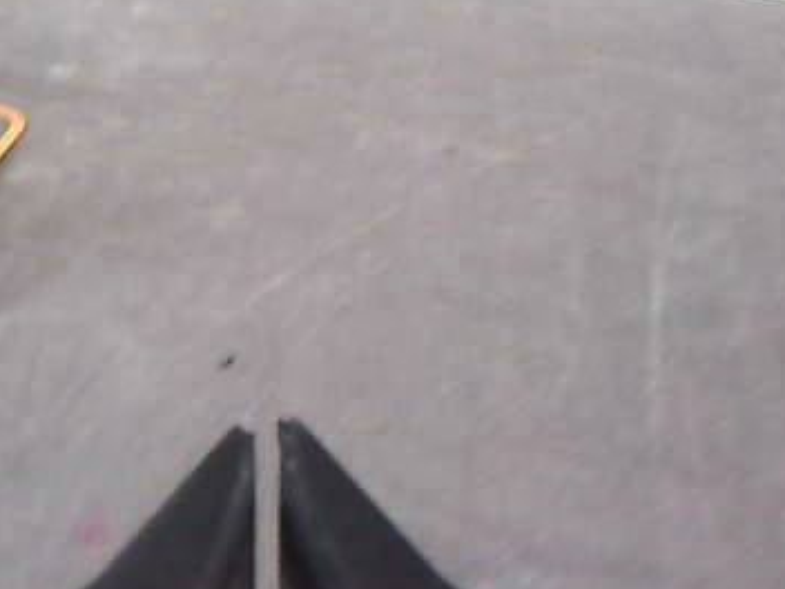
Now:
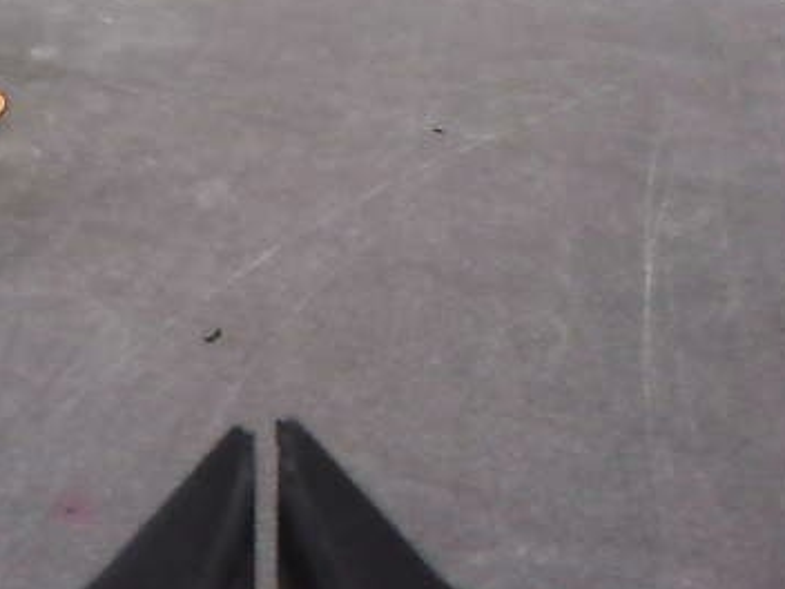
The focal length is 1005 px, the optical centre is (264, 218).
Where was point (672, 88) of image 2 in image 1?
[684, 106]
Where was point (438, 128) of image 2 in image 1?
[450, 148]
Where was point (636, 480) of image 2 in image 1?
[640, 510]
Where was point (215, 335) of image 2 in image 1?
[229, 361]
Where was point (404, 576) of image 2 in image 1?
on the gripper
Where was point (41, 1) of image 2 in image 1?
[60, 17]
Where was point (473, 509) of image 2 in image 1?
[480, 538]
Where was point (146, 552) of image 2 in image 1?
on the gripper
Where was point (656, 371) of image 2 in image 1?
[662, 399]
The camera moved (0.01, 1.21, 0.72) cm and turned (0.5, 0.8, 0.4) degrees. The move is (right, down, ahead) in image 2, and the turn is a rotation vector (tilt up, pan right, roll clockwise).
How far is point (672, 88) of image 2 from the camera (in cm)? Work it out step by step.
Match in image 1: (684, 106)
Lens distortion: small
Corrected for the turn = (684, 106) rotated by (-0.5, -0.8, -0.4) degrees = (666, 113)
Shift in y = 113 − 88 = 25 px
Pixels from centre = 113 − 218 = -105 px
Depth = (focal length × move down − pixels from centre × move ahead) ÷ shift = (1005 × 1.21 − (-105) × 0.72) ÷ 25 = (1216.05 − (-75.6)) ÷ 25 = 1291.65 ÷ 25 = 51.7 cm
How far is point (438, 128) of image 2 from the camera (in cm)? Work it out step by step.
Match in image 1: (450, 148)
Lens distortion: small
Corrected for the turn = (450, 148) rotated by (-0.5, -0.8, -0.4) degrees = (435, 156)
Shift in y = 156 − 128 = 28 px
Pixels from centre = 156 − 218 = -62 px
Depth = (focal length × move down − pixels from centre × move ahead) ÷ shift = (1005 × 1.21 − (-62) × 0.72) ÷ 28 = (1216.05 − (-44.64)) ÷ 28 = 1260.69 ÷ 28 = 45.0 cm
